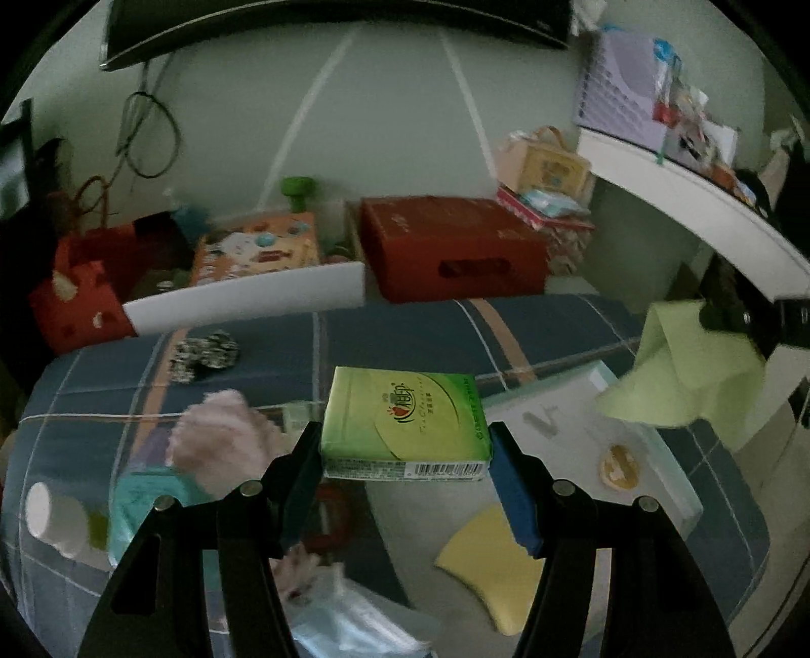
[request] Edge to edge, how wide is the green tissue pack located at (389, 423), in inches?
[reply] 2.4 inches
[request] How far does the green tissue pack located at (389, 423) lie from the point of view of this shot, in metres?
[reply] 0.112 metres
